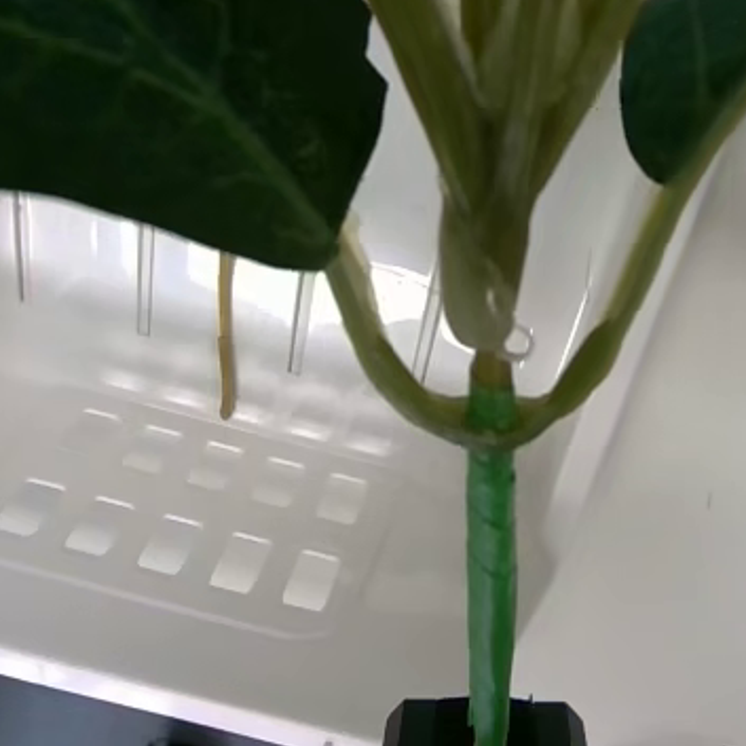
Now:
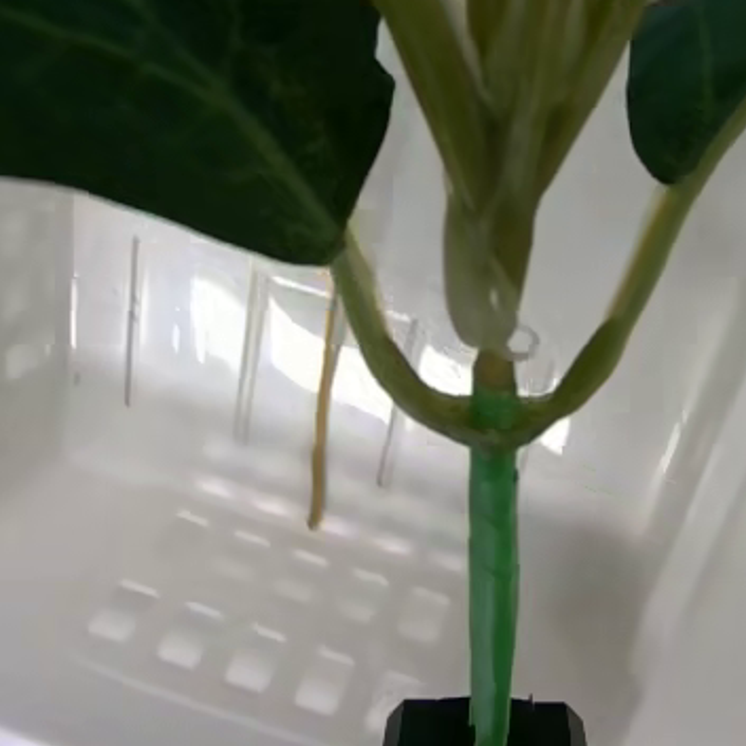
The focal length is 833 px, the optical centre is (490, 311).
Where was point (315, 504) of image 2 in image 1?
[226, 394]
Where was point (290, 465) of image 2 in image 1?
[197, 356]
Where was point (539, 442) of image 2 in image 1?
hidden
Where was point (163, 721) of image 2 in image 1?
[74, 607]
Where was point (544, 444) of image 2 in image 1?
hidden
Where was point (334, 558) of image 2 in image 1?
[249, 447]
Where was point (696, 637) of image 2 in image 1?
[613, 506]
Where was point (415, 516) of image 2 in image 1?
[328, 401]
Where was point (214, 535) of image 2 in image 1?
[125, 430]
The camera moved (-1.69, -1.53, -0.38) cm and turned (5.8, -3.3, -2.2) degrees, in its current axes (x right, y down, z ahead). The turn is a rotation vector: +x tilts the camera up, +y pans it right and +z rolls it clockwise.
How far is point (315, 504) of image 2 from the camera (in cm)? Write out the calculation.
In image 1: (226, 394)
Lens distortion: small
Corrected for the turn = (226, 394) rotated by (-5.8, 3.3, 2.2) degrees = (270, 469)
Disparity in x = 270 - 315 = -45 px
Pixels from centre = 270 - 490 = -220 px
Depth = (focal length · move right - pixels from centre · move ahead) / disparity = (833 · (-1.69) - (-220) · (-0.38)) / (-45) = (-1407.77 - 83.6) / (-45) = -1491.37 / (-45) = 33.1 cm
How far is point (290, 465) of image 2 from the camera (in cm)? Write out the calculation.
In image 1: (197, 356)
Lens distortion: small
Corrected for the turn = (197, 356) rotated by (-5.8, 3.3, 2.2) degrees = (244, 429)
Disparity in x = 244 - 290 = -46 px
Pixels from centre = 244 - 490 = -246 px
Depth = (focal length · move right - pixels from centre · move ahead) / disparity = (833 · (-1.69) - (-246) · (-0.38)) / (-46) = (-1407.77 - 93.48) / (-46) = -1501.25 / (-46) = 32.6 cm
